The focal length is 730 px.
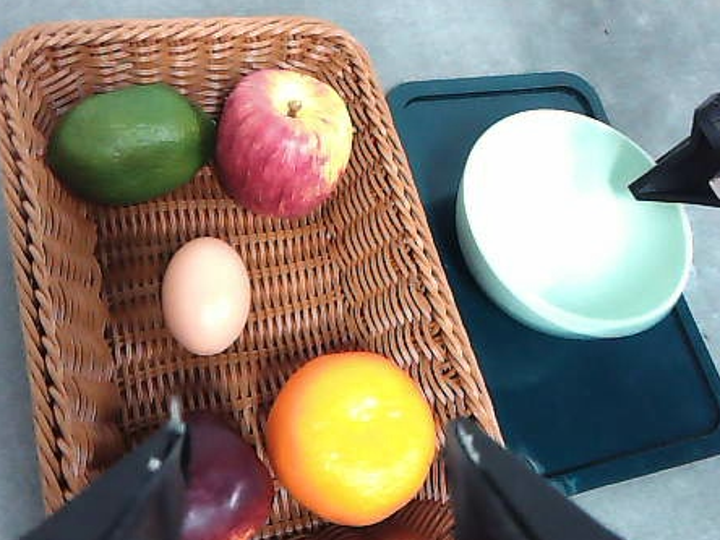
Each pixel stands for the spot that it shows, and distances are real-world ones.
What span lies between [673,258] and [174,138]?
287 millimetres

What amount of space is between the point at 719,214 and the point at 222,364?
1.222 feet

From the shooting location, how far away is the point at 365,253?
0.40 meters

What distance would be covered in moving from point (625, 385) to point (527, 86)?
0.21m

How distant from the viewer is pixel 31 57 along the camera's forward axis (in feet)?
1.17

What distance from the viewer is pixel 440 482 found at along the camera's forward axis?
0.36 m

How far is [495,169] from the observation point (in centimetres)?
44.3

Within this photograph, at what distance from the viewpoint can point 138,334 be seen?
1.207ft

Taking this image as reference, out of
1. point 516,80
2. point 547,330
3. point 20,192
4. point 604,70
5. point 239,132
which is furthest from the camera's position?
point 604,70

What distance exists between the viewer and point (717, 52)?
602mm

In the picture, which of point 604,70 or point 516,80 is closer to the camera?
point 516,80

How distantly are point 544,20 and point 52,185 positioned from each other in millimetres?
383

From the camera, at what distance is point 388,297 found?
0.39 meters

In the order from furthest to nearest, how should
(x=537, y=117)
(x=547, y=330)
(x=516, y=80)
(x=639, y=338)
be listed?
(x=516, y=80) > (x=639, y=338) > (x=537, y=117) > (x=547, y=330)

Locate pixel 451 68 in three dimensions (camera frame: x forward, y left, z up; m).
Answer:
(0.516, -0.064, 0.140)

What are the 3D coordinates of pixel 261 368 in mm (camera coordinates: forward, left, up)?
(382, 51, -52)

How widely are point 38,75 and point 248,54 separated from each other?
11.1cm

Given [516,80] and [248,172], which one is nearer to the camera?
[248,172]

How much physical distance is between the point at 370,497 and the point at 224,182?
0.18 metres

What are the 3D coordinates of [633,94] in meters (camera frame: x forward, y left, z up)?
(0.558, -0.202, 0.130)

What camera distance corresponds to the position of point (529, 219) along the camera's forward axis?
1.527ft

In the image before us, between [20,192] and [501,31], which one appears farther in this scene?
[501,31]

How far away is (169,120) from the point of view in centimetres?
36.1
